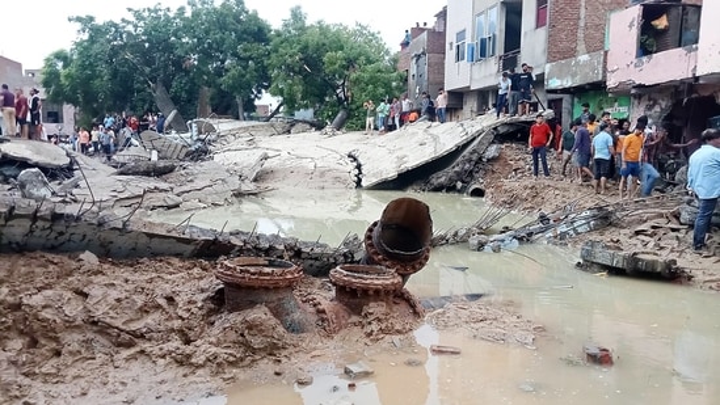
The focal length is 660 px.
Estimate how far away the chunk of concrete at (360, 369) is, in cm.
474.6
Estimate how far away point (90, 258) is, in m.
5.539
